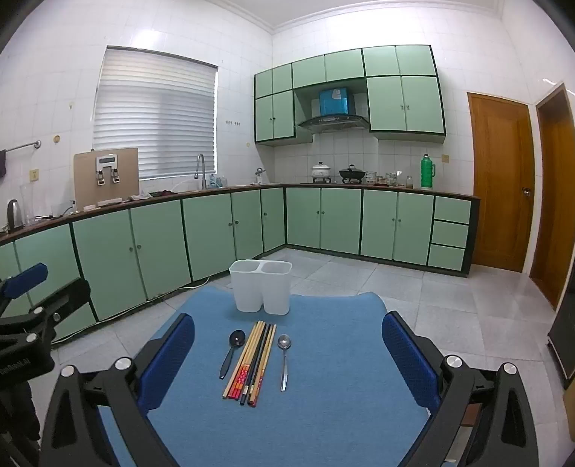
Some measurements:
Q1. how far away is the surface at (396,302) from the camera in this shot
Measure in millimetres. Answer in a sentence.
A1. Along the camera's viewing axis, the surface at (396,302) is 1503 millimetres out.

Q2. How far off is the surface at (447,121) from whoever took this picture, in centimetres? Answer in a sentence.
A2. Relative to the camera, the surface at (447,121) sits at a depth of 198.6 centimetres.

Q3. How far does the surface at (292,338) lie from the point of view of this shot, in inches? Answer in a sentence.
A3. Measured from the camera, the surface at (292,338) is 18.7 inches away.

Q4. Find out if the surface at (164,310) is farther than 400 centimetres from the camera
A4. no

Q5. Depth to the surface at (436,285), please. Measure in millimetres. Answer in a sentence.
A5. Looking through the camera, the surface at (436,285) is about 1690 millimetres away.

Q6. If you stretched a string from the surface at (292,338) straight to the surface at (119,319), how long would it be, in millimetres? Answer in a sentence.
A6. The direct distance between the surface at (292,338) and the surface at (119,319) works out to 1498 millimetres.

